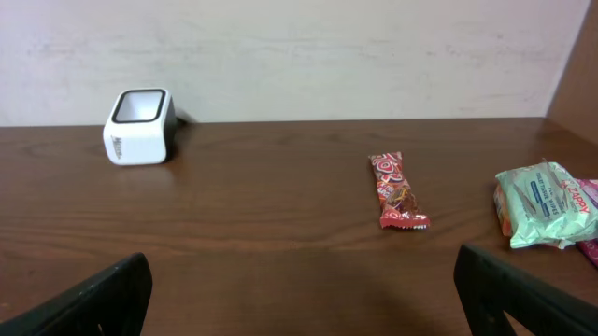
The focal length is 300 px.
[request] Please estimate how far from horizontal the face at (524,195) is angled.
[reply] Around 30 deg.
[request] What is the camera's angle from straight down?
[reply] Around 58 deg.
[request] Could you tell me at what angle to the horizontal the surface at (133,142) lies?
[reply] Around 88 deg.
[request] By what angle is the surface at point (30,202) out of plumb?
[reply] Around 90 deg.
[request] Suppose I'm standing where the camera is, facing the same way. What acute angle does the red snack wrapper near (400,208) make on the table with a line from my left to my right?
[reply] Around 89 deg.
